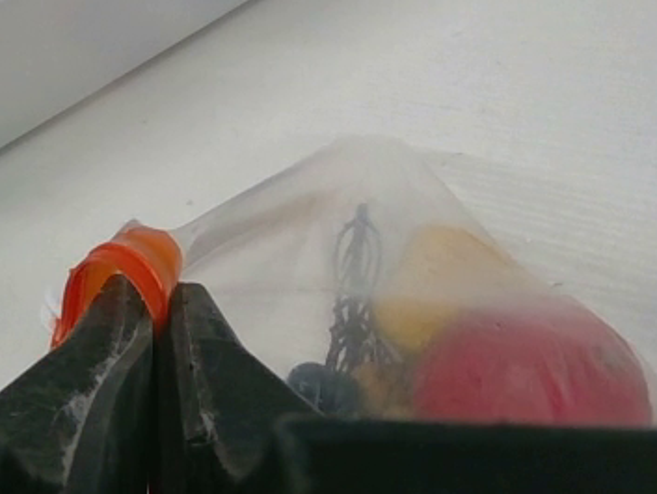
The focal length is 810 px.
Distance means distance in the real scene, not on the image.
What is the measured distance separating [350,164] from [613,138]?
12.2 centimetres

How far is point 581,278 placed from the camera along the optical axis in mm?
383

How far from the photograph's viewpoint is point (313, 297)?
1.314 feet

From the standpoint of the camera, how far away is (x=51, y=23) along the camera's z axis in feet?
1.371

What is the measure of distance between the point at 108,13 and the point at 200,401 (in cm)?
39.0

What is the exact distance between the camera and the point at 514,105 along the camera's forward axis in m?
0.419

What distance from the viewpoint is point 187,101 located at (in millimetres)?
483

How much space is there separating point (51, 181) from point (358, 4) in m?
0.219

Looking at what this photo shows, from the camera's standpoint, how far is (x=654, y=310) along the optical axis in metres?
0.370

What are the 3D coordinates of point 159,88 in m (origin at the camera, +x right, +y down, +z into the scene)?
(-0.107, -0.100, 0.494)

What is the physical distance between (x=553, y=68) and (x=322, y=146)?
120mm

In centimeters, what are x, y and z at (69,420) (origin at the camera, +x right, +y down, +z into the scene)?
(-2.7, 1.8, 8.1)

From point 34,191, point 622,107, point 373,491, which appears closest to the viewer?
point 373,491

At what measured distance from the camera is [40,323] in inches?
18.19

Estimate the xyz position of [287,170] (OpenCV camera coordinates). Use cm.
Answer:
(-2.4, -4.2, 44.4)

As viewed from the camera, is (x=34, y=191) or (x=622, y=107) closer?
(x=622, y=107)

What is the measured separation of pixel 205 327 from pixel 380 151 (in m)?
0.321

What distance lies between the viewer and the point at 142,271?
0.128 m

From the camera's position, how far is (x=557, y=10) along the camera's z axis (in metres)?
0.429

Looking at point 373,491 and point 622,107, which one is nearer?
point 373,491

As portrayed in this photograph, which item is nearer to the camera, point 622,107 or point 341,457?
point 341,457

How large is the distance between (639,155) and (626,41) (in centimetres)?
6.0

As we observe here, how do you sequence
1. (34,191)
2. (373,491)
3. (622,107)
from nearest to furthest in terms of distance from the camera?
(373,491)
(622,107)
(34,191)
